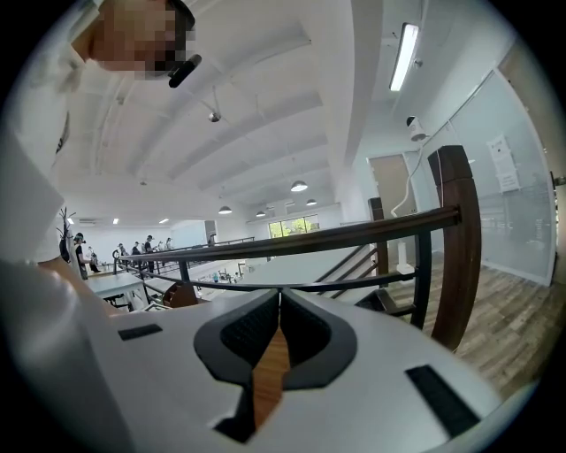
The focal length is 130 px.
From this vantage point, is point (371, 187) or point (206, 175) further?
point (206, 175)

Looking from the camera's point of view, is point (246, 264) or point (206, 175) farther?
point (246, 264)

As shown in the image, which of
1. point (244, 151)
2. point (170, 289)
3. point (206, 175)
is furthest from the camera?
point (206, 175)

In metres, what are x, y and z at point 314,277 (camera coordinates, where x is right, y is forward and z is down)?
(0.476, 1.961, 0.811)

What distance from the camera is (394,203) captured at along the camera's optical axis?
2340 millimetres

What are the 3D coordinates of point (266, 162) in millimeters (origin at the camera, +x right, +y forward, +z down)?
(-584, 4380, -2169)

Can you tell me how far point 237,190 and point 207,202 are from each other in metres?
1.403

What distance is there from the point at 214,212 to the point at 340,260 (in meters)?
5.352

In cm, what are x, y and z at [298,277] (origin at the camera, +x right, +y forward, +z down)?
(23.7, 203.4, 83.3)

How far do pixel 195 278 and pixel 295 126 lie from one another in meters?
6.234

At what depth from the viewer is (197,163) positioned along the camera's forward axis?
3.615 metres

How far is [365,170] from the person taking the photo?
2536mm

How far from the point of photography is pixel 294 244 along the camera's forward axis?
54.5 cm

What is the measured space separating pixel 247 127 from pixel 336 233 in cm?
354.2

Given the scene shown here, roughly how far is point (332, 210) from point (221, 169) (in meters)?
4.707

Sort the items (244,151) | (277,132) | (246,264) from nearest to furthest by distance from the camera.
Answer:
1. (277,132)
2. (244,151)
3. (246,264)

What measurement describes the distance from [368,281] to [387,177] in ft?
9.750

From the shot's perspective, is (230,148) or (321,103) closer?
(321,103)

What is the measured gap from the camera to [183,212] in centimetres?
460.6

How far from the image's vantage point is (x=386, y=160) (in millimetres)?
2360

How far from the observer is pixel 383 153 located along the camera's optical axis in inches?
92.47

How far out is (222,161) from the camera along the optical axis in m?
3.884

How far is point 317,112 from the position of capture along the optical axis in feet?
8.450
